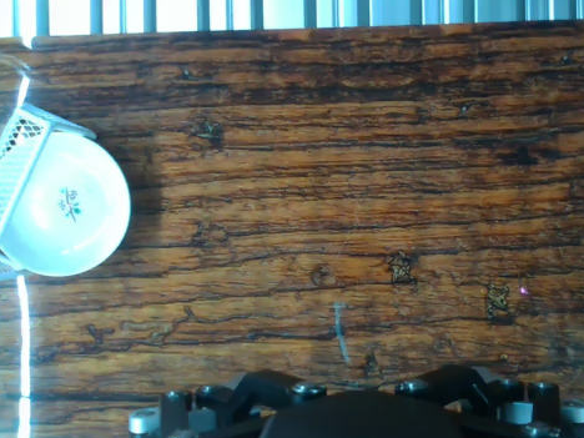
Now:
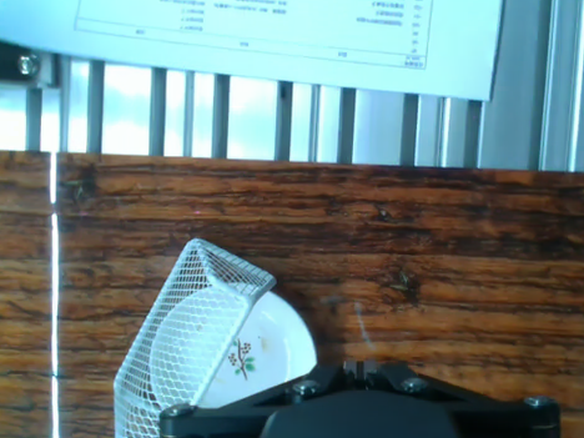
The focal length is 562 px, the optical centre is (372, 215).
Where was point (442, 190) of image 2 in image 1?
[235, 50]
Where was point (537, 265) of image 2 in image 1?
[319, 108]
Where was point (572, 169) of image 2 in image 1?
[341, 24]
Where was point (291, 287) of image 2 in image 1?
[111, 142]
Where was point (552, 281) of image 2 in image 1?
[332, 120]
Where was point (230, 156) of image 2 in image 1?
[52, 33]
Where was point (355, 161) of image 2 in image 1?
[158, 30]
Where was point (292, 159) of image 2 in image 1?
[105, 31]
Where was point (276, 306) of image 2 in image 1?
[96, 155]
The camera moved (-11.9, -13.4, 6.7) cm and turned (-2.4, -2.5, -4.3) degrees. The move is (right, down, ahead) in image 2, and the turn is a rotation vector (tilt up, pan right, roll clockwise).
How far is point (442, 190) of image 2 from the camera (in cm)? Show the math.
Match in image 1: (235, 50)
Lens distortion: small
Without the rotation = (235, 50) rotated by (2.4, 2.5, 4.3) degrees = (273, 17)
Disparity in y = 17 - 190 = -173 px
Pixels from centre = 17 - 215 = -198 px
Depth = (focal length * move down - pixels from centre * move ahead) / disparity = (562 * (-13.4) - (-198) * 6.7) / (-173) = (-7530.8 - (-1326.6)) / (-173) = -6204.2 / (-173) = 35.9 cm
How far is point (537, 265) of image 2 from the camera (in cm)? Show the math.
Match in image 1: (319, 108)
Lens distortion: small
Without the rotation = (319, 108) rotated by (2.4, 2.5, 4.3) degrees = (352, 81)
Disparity in x = 352 - 537 = -185 px
Pixels from centre = 352 - 372 = -20 px
Depth = (focal length * move right - pixels from centre * move ahead) / disparity = (562 * (-11.9) - (-20) * 6.7) / (-185) = (-6687.8 - (-134)) / (-185) = -6553.8 / (-185) = 35.4 cm
